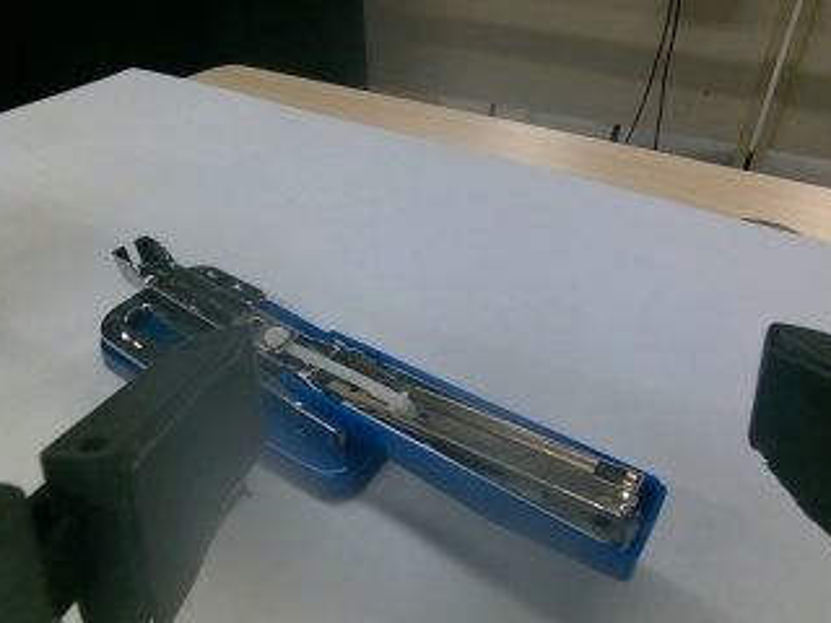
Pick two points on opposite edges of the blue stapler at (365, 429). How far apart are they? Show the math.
Actual size ≈ 4.7 cm
Endpoints: (333, 497), (398, 361)
Size in the image = √((398 − 333)² + (497 − 361)²) = 151 px
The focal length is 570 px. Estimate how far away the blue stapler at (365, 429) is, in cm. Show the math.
Depth = focal length × actual size ÷ size in the image = 570 × 4.7 ÷ 151 = 17.7 cm
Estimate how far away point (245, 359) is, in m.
0.084
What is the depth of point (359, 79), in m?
1.281
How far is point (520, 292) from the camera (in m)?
0.251
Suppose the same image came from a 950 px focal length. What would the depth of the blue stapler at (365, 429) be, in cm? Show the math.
Depth = focal length × actual size ÷ size in the image = 950 × 4.7 ÷ 151 = 29.6 cm
